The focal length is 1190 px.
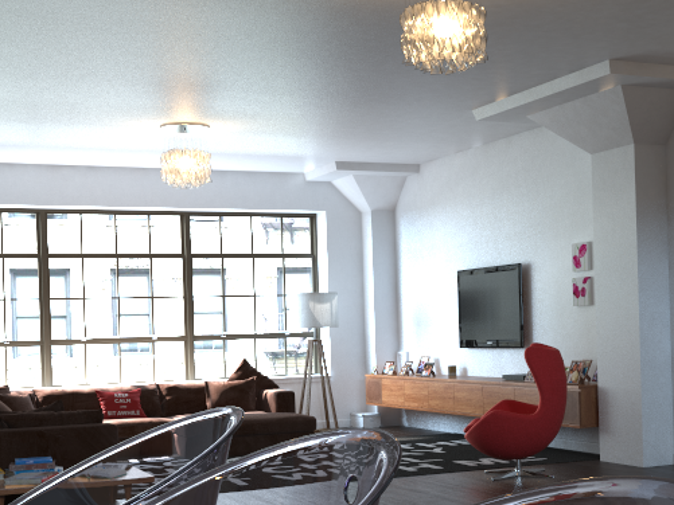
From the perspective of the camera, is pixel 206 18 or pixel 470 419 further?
pixel 470 419

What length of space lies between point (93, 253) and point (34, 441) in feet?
18.4

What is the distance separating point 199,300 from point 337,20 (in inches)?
279

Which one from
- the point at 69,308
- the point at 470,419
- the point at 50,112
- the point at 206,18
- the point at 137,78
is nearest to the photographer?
the point at 206,18

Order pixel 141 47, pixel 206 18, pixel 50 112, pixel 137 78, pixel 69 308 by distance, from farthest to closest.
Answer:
pixel 69 308
pixel 50 112
pixel 137 78
pixel 141 47
pixel 206 18

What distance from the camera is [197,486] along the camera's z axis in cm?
169

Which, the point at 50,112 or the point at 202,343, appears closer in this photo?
the point at 50,112

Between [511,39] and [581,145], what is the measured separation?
2.28 meters

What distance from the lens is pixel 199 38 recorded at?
7646mm

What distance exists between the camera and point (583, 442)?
10.4m

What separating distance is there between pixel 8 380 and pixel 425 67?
836 centimetres

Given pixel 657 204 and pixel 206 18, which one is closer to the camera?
pixel 206 18

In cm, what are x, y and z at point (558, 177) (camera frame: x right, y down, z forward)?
(202, -68, 1080)

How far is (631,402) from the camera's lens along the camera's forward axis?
9.22 metres

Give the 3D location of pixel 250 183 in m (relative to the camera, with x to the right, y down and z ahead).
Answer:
(-0.97, -0.78, 13.85)

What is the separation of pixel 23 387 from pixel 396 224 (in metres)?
4.53

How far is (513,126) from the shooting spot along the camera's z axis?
11.1 metres

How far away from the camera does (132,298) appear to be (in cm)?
1361

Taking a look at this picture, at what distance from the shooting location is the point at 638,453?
30.0ft

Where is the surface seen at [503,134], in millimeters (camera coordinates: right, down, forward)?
(1614, -1137, 11535)

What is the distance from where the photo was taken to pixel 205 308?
13904 mm

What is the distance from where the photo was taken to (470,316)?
40.1 ft

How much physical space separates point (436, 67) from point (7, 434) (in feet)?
12.8
